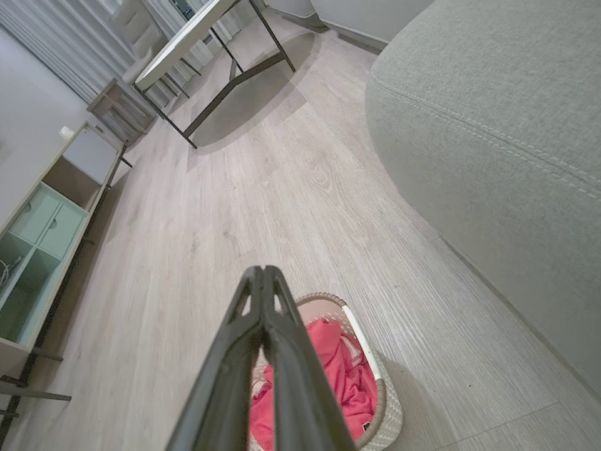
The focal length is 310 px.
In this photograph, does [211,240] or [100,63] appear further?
[100,63]

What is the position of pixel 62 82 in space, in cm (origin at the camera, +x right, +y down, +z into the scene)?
(-279.8, -169.1, 329.1)

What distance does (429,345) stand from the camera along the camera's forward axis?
0.525m

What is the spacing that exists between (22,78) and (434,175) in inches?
161.07

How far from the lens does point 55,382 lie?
119.4 centimetres

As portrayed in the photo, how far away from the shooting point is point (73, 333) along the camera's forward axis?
4.463ft

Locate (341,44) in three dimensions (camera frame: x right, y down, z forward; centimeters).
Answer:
(18.5, -83.1, 144.9)

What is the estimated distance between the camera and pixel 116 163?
2.447m

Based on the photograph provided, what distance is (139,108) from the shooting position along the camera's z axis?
338.6cm

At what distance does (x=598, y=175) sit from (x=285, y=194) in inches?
32.66

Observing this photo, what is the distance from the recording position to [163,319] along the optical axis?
993mm

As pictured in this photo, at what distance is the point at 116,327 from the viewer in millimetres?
1147

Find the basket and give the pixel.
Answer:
[390,407]

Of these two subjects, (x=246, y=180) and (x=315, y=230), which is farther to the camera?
(x=246, y=180)

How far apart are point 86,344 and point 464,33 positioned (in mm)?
1578

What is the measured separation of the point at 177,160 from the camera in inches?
76.59

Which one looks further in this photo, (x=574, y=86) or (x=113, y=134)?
(x=113, y=134)
